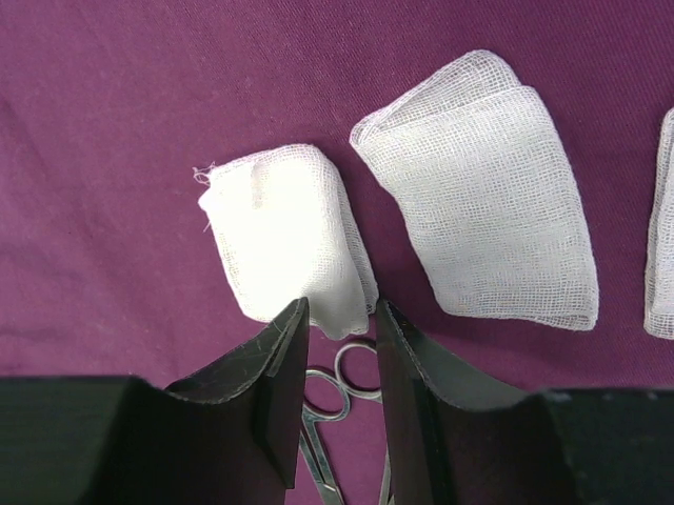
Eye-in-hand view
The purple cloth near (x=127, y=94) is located 11 cm from the end effector's fingertips.
